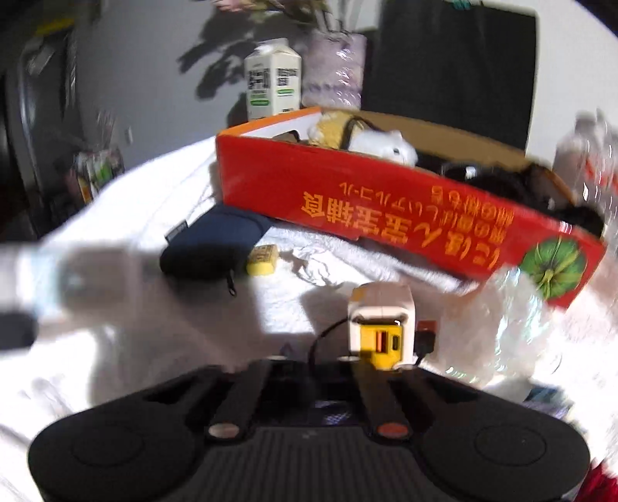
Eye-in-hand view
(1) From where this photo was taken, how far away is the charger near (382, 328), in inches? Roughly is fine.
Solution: 5 inches
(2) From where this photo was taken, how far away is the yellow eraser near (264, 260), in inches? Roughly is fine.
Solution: 9 inches
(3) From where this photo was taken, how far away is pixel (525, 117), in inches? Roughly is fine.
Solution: 10 inches
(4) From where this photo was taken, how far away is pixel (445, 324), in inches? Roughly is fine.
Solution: 6 inches
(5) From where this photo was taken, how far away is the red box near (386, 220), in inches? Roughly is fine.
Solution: 8 inches
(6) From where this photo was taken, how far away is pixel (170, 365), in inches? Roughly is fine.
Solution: 6 inches
